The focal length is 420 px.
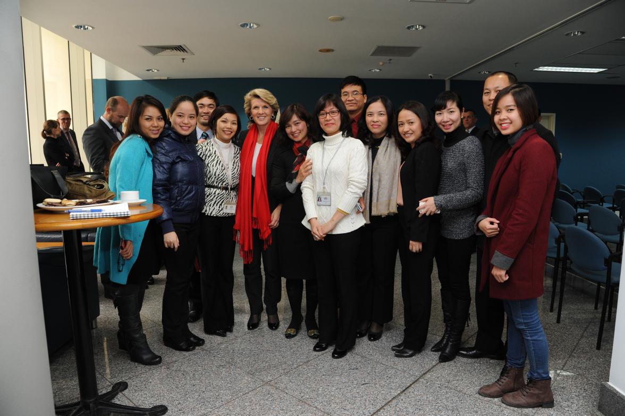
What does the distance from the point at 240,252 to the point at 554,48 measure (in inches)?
257

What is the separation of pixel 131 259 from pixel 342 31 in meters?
4.83

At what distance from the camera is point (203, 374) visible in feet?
7.95

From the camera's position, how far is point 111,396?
207 cm

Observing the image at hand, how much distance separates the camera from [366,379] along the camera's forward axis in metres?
2.36

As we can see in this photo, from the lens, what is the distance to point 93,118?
923 centimetres

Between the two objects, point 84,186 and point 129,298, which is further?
point 129,298

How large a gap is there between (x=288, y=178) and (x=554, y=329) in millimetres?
2234

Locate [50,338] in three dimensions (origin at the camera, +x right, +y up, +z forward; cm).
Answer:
(-159, -79, 254)

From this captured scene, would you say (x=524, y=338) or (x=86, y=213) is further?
(x=524, y=338)

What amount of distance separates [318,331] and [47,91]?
7.33 m

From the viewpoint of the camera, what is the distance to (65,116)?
6.51 meters

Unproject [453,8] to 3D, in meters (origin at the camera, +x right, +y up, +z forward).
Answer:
(1.71, 2.43, 5.09)

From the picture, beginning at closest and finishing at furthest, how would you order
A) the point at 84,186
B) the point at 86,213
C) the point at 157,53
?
the point at 86,213 < the point at 84,186 < the point at 157,53

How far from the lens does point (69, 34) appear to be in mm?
6051

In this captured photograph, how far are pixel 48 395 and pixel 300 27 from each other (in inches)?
211

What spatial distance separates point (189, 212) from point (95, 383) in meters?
1.05

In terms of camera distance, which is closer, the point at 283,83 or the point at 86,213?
the point at 86,213

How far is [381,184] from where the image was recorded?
8.57 feet

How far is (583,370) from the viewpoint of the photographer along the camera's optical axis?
7.99 ft

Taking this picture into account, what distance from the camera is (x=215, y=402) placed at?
2125mm

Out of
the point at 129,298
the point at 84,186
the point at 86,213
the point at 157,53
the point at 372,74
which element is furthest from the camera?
the point at 372,74

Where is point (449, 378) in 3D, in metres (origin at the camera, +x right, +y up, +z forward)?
(0.78, -0.96, 2.36)
